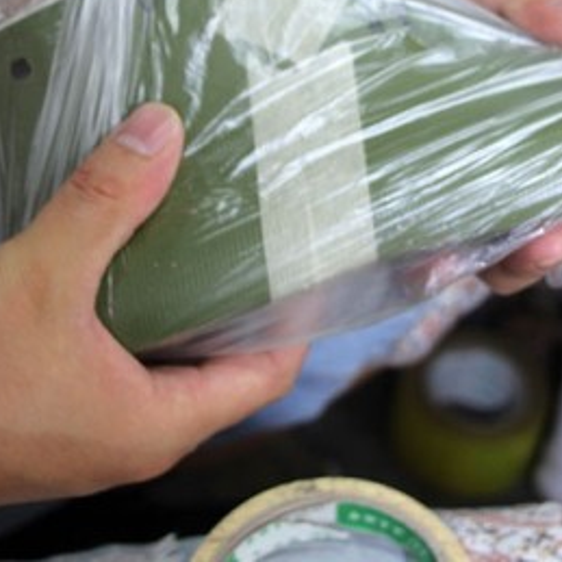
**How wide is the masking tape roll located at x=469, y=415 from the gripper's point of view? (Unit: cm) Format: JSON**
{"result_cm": 8.8}

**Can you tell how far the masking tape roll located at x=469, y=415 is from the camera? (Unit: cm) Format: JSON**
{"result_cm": 100.3}

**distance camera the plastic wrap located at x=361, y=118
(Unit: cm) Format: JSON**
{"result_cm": 59.0}

